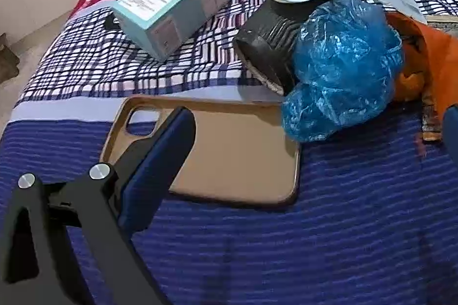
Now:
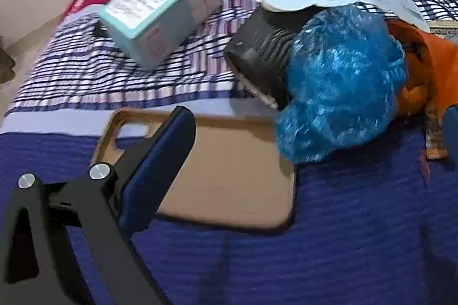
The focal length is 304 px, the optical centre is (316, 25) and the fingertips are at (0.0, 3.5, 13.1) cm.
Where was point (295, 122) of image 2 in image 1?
[300, 104]
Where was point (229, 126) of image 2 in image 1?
[238, 110]
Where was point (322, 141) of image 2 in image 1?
[325, 122]
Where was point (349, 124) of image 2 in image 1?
[350, 105]
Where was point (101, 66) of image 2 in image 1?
[113, 57]
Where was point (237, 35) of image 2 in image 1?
[245, 26]
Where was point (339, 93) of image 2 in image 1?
[341, 76]
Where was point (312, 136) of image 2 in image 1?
[316, 116]
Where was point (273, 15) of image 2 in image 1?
[280, 6]
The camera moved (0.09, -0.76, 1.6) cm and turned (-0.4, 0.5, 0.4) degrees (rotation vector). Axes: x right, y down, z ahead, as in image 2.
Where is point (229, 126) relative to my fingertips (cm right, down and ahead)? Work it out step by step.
Match in image 1: (238, 110)
Lens distortion: large, but it mostly cancels out here
Corrected for the turn = (238, 110) rotated by (0.4, -0.5, -0.4) degrees = (236, 108)
Shift in y = 108 - 126 = -18 px
Pixels from centre = 108 - 25 = 83 px
Depth = (focal length · move down - pixels from centre · move ahead) / shift = (304 · (-0.76) - 83 · 1.6) / (-18) = (-231.04 - 132.8) / (-18) = -363.84 / (-18) = 20.2 cm
Right of the camera ≈ -6.2 cm
Down from the camera ≈ 7.2 cm
Offset = (right, down, depth) - fingertips = (-6.2, 7.2, 20.2) - (0.0, 3.5, 13.1) = (-6.2, 3.7, 7.1) cm
Would the fingertips close on that exact spot? no
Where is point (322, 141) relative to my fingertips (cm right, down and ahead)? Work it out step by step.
Match in image 1: (325, 122)
Lens distortion: too large to triangulate
Estimated depth ≈ 15.4 cm
Right of the camera ≈ 0.3 cm
Down from the camera ≈ 6.2 cm
Offset = (right, down, depth) - fingertips = (0.3, 6.2, 15.4) - (0.0, 3.5, 13.1) = (0.3, 2.7, 2.3) cm
Would the fingertips close on that exact spot? no
